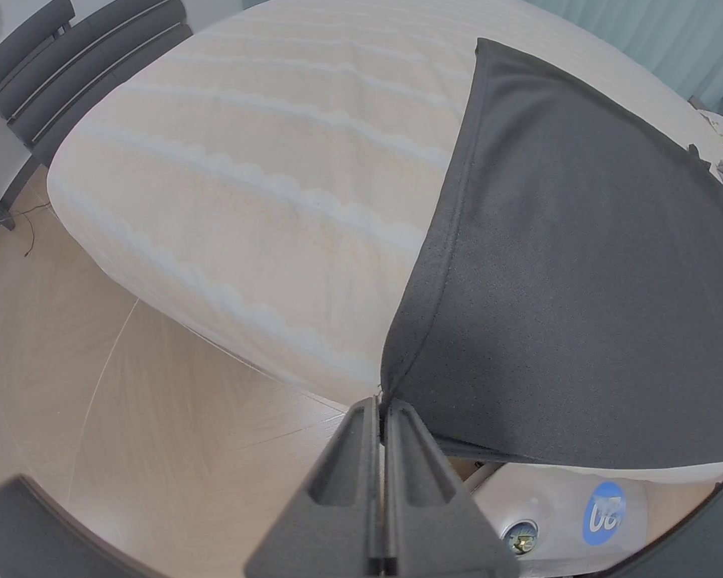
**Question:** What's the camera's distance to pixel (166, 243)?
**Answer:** 15.2 centimeters

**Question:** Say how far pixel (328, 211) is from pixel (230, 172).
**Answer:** 7.9 centimeters

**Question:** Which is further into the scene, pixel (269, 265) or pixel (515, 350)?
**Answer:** pixel (269, 265)

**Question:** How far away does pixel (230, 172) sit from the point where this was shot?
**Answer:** 16.0 centimeters

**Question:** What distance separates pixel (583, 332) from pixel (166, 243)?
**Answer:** 26.7 centimeters

